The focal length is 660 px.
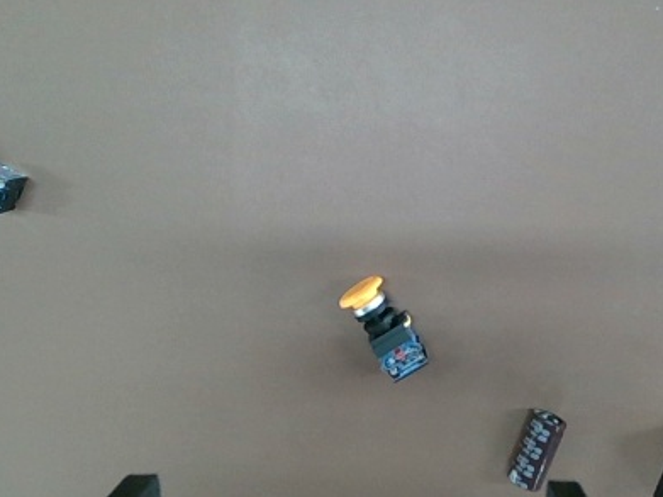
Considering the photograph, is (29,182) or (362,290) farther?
(29,182)

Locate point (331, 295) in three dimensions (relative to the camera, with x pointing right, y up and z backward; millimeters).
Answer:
(1, -39, -538)

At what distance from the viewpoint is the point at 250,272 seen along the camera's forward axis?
54.1cm

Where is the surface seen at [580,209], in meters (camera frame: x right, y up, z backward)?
(0.200, 0.031, -0.510)

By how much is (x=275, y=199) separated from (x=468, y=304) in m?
0.18

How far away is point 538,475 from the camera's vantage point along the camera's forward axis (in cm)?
52.0

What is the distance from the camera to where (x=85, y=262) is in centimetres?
55.2

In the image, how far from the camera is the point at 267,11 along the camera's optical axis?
510mm

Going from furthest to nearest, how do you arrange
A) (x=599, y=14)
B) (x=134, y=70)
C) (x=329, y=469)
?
(x=329, y=469) > (x=134, y=70) > (x=599, y=14)

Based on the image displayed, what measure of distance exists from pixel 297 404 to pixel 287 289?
0.10 metres

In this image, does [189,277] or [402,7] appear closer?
[402,7]

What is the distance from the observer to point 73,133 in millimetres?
537

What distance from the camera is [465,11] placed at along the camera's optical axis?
0.50m

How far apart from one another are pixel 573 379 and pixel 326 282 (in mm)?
222

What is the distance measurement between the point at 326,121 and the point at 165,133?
0.415 feet

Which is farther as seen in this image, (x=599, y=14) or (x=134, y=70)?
(x=134, y=70)

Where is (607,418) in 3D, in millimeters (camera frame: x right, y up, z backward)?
(235, -144, -533)

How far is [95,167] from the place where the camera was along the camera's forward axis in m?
0.54

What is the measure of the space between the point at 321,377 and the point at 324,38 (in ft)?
0.89

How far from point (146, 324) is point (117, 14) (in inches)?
9.60

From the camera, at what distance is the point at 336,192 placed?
52.5 cm

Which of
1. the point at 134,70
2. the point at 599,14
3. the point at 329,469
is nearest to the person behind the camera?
the point at 599,14

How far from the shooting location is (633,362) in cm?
52.4
